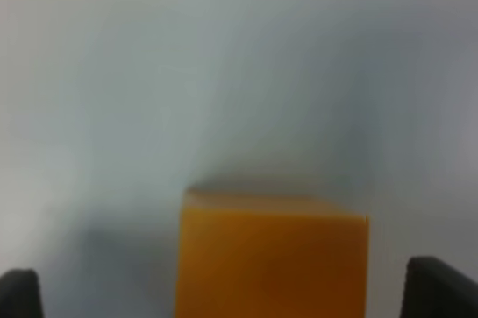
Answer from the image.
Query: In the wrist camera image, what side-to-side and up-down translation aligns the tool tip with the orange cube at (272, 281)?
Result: Right by 0.4 inches; up by 0.4 inches.
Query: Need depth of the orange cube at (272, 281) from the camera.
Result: About 4.2 inches.
